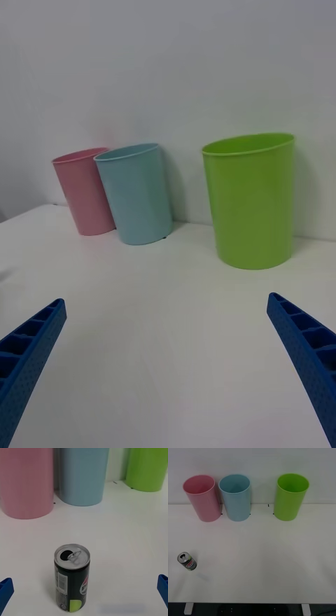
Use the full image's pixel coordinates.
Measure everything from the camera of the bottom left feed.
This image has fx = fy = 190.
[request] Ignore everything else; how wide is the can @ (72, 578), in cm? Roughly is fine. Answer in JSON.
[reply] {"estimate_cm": 5}
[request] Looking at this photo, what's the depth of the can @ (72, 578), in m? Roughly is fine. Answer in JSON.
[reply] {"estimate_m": 0.27}
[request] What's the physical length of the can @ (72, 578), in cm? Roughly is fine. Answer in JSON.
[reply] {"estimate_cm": 11}
